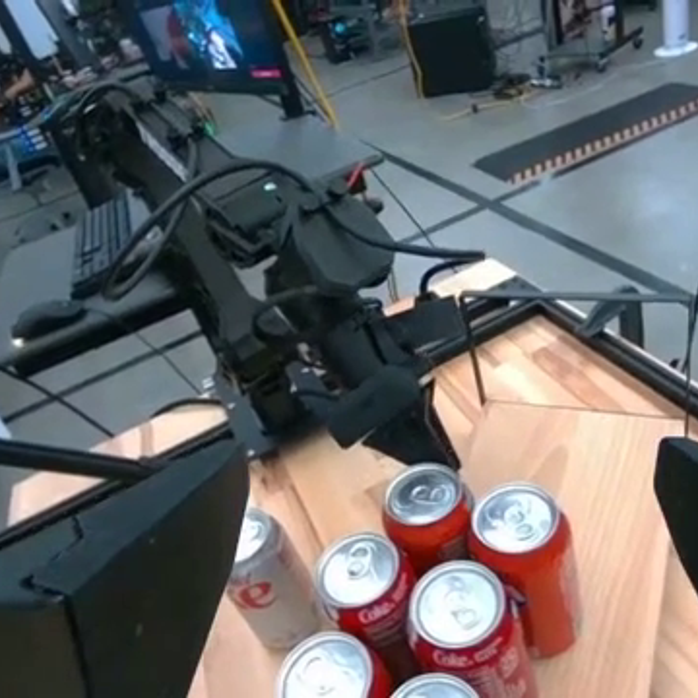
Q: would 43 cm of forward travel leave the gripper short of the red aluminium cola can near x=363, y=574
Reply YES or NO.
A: NO.
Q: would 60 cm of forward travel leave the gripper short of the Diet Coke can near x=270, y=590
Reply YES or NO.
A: NO.
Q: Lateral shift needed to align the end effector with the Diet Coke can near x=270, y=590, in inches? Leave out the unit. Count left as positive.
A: +4.5
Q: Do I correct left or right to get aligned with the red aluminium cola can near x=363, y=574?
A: left
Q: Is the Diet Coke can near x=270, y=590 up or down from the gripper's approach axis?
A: down
